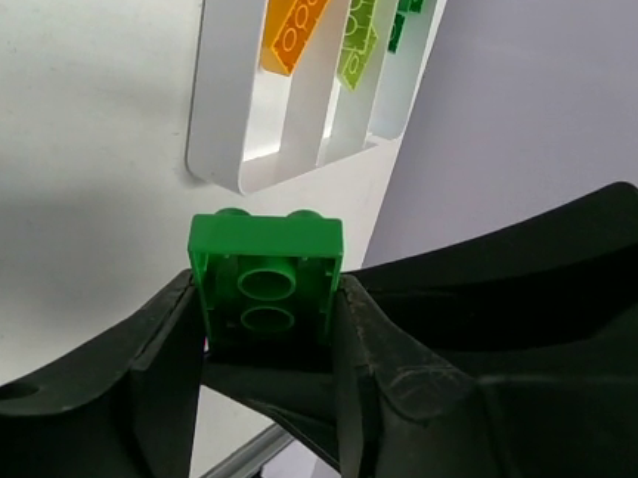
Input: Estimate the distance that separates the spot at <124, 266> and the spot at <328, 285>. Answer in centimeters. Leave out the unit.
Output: 21.0
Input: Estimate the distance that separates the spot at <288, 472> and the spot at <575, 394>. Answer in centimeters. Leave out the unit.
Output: 75.8
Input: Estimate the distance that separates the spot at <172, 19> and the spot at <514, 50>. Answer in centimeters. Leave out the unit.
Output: 49.9
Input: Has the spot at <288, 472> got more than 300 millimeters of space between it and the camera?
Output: yes
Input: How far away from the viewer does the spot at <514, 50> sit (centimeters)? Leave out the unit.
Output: 66.3
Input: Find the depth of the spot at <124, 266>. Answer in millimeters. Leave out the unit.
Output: 312
